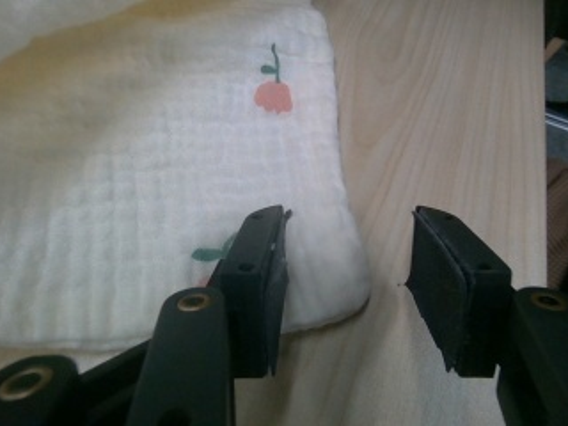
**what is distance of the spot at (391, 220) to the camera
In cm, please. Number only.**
13

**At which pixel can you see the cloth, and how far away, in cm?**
(116, 197), 12 cm

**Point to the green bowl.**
green bowl not visible

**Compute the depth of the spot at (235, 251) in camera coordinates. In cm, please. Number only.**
8

